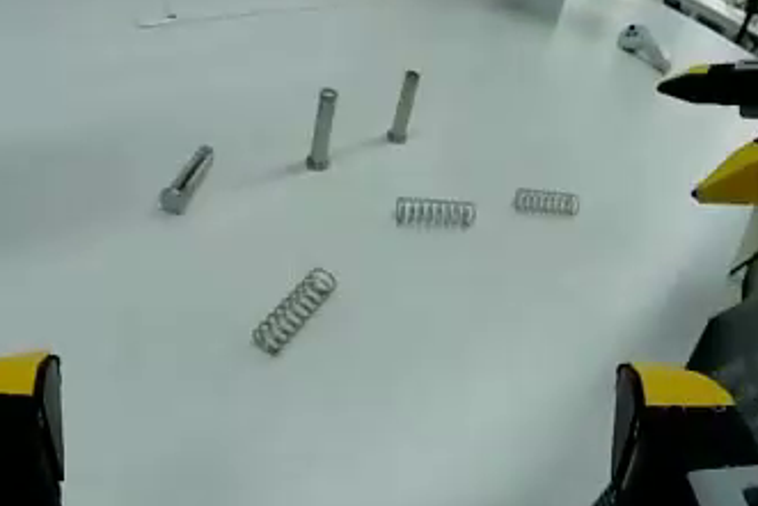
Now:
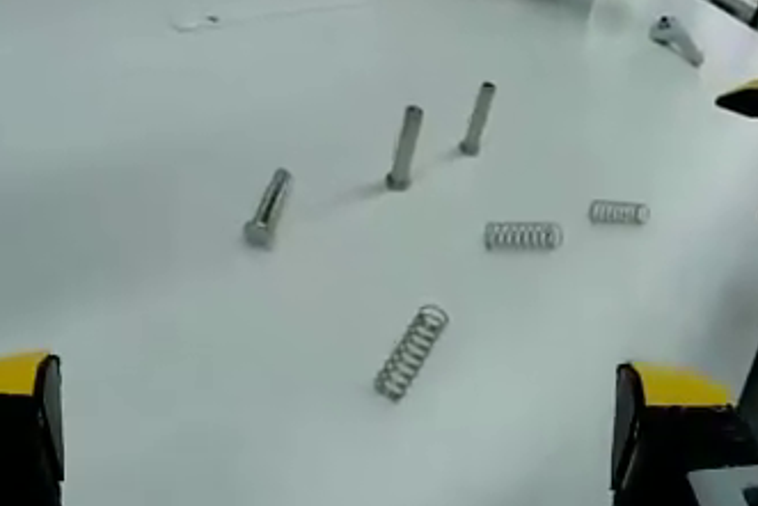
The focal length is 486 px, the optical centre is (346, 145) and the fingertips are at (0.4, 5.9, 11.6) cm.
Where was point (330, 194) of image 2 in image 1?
[252, 173]
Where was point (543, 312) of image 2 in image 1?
[445, 286]
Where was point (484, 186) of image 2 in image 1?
[405, 169]
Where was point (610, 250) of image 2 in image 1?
[531, 235]
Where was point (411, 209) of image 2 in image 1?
[326, 187]
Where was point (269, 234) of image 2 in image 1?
[182, 203]
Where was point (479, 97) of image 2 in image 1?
[405, 85]
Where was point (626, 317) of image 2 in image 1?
[539, 299]
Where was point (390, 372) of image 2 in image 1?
[271, 326]
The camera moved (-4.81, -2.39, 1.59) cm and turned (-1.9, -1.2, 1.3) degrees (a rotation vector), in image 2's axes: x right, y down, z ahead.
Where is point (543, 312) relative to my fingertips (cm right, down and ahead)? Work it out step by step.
Match in image 1: (445, 286)
Lens distortion: too large to triangulate
Estimated depth ≈ 25.0 cm
Right of the camera ≈ 11.3 cm
Down from the camera ≈ 9.5 cm
Offset = (right, down, depth) - fingertips = (11.3, 9.5, 25.0) - (0.4, 5.9, 11.6) = (10.9, 3.6, 13.4) cm
Would the fingertips close on that exact spot? no
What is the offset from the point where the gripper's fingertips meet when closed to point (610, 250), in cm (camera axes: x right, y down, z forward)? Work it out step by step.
Match in image 1: (531, 235)
Lens distortion: too large to triangulate
Estimated depth ≈ 29.8 cm
Right of the camera ≈ 18.4 cm
Down from the camera ≈ 7.3 cm
Offset = (right, down, depth) - fingertips = (18.4, 7.3, 29.8) - (0.4, 5.9, 11.6) = (18.0, 1.4, 18.2) cm
Would the fingertips close on that exact spot? no
